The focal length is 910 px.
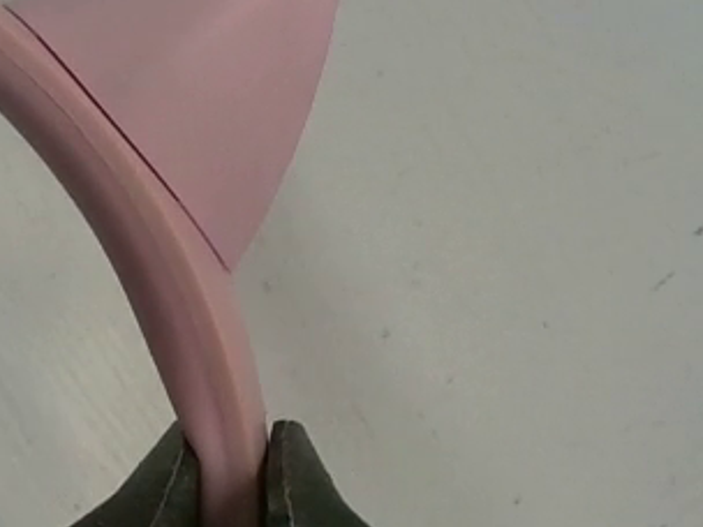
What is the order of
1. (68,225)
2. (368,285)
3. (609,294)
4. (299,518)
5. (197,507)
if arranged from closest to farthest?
1. (299,518)
2. (197,507)
3. (68,225)
4. (368,285)
5. (609,294)

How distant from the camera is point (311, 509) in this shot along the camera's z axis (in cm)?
10.2

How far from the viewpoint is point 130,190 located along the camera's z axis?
0.111 meters

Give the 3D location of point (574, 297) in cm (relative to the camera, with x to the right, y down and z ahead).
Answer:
(8.7, 1.4, 36.5)

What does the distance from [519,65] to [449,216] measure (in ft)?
0.230

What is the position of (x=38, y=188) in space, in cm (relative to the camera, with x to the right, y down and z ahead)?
(-10.1, -2.4, 28.8)

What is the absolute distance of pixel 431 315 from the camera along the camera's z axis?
1.111ft

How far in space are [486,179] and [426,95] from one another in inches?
1.54

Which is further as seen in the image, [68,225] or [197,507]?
[68,225]

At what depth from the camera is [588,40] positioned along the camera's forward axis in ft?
1.268

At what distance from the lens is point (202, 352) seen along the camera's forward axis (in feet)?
0.379

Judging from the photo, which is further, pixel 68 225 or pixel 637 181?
pixel 637 181

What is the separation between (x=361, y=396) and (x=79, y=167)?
0.733 feet

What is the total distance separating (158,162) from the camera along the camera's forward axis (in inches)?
4.55

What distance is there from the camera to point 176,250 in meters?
0.113

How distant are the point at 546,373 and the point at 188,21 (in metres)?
0.262

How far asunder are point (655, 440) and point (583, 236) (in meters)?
0.087

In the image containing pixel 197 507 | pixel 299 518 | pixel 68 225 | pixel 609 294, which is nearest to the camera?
pixel 299 518

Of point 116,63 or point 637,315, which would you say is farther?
point 637,315

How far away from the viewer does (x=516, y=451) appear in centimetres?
34.4

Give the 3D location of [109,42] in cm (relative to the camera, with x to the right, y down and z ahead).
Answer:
(-3.1, -2.8, 11.7)

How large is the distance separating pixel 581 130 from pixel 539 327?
3.27 inches

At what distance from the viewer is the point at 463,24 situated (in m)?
0.363
